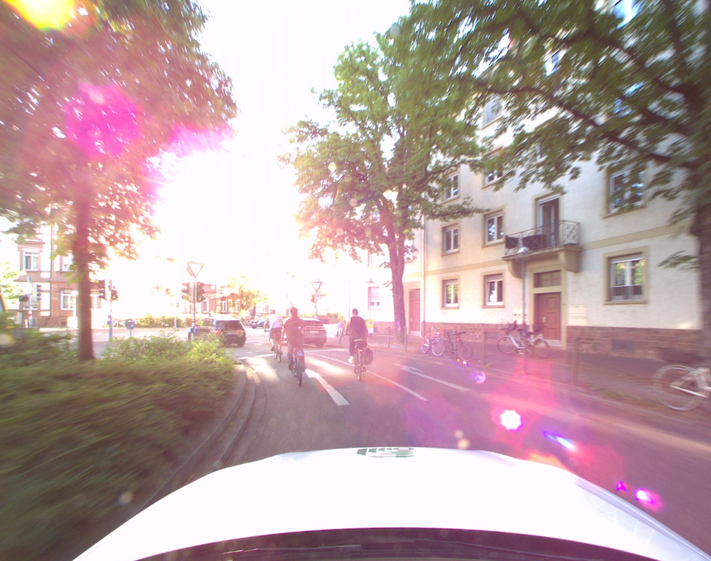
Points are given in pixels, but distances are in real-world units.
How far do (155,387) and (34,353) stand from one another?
5.00 metres

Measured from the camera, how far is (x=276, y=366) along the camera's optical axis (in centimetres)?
1115

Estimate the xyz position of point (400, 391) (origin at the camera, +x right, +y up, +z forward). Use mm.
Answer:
(926, -2213, 6845)

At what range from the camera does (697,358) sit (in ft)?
16.1

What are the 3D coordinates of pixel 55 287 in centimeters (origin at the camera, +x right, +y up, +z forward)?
(-2888, -82, 3642)

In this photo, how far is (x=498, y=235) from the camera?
17.4 meters

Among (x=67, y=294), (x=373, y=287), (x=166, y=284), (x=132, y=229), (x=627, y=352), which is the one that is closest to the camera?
(x=132, y=229)

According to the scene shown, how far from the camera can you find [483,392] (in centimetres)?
677

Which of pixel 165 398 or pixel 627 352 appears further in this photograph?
pixel 627 352

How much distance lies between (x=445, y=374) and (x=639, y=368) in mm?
5107

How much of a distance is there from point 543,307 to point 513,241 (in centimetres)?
313

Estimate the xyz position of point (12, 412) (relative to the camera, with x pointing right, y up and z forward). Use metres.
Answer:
(-2.86, -1.11, 3.08)

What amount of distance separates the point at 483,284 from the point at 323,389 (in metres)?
12.6

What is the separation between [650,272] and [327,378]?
10.4 metres

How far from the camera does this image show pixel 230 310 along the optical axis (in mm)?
52319

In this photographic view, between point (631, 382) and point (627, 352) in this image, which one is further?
point (627, 352)

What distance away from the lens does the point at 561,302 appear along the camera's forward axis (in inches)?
529

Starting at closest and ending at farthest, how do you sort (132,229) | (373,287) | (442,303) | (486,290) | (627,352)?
(132,229) < (627,352) < (486,290) < (442,303) < (373,287)

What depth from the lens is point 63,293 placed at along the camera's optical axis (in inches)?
1446

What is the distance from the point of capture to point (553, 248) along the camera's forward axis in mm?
12912

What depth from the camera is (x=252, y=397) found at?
6.38m

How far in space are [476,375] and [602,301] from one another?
6558mm

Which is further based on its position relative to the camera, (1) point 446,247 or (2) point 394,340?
(1) point 446,247
